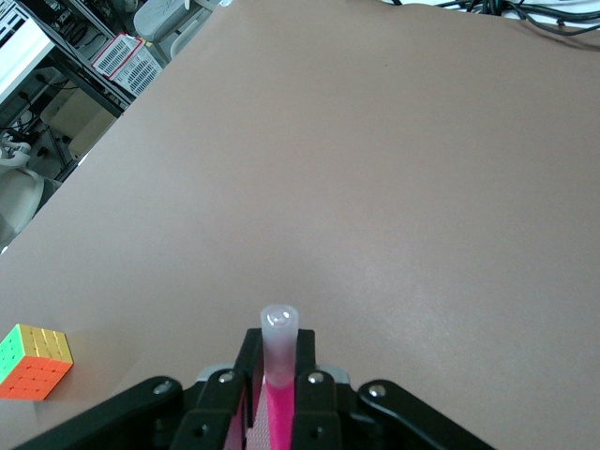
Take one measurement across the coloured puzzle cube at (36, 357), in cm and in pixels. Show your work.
Physical span ≈ 8.6 cm
Endpoints: (36, 327), (36, 399)
Apparent span = 399 - 327 = 72 px
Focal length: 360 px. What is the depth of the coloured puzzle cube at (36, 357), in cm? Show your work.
Distance = focal length · physical span / apparent span = 360 · 8.6 / 72 = 43.0 cm
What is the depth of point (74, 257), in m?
0.558
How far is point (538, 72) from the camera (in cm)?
32.5
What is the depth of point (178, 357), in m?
0.377
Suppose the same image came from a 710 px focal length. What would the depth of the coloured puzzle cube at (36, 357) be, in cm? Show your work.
Distance = focal length · physical span / apparent span = 710 · 8.6 / 72 = 84.8 cm
